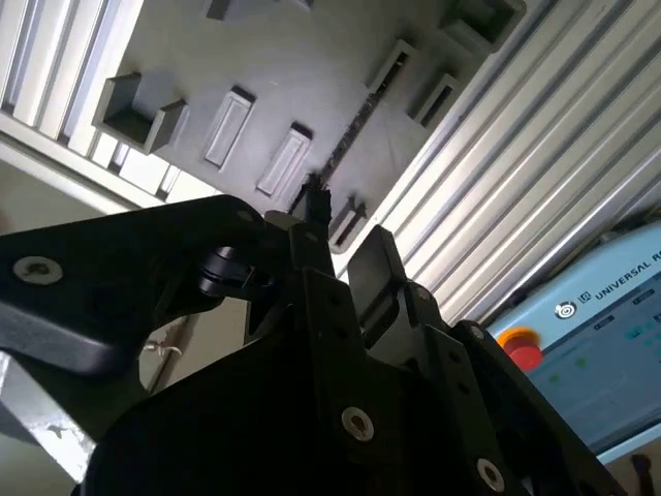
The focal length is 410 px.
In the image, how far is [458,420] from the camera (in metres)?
0.072

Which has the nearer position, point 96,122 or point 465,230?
point 96,122

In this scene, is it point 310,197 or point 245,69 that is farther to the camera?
point 245,69

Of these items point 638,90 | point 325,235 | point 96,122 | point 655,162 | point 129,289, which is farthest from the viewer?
point 655,162

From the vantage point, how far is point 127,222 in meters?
0.086

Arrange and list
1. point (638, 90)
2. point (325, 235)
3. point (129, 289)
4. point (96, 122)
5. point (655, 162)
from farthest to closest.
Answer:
point (655, 162) → point (638, 90) → point (96, 122) → point (325, 235) → point (129, 289)

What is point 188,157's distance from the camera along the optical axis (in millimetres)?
301

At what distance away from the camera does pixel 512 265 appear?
352 millimetres

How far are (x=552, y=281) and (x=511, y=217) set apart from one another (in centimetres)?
6.2

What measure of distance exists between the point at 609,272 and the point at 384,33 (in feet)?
0.815

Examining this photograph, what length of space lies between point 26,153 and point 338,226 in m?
0.246

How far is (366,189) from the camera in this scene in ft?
1.028

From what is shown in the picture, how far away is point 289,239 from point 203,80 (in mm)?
213

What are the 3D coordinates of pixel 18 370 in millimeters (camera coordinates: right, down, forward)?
(-47, 19, 62)

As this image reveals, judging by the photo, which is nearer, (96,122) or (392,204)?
(96,122)

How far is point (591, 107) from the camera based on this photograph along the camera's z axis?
11.45 inches

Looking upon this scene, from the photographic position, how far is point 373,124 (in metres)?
0.290

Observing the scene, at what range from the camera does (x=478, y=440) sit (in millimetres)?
70

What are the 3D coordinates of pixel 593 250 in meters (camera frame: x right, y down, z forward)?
(0.208, 0.003, 0.319)

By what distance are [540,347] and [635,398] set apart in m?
0.126

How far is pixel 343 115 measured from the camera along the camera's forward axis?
287 mm

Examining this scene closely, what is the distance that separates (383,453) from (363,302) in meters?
0.072

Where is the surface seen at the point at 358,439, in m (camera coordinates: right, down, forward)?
(0.004, 0.029, 0.061)
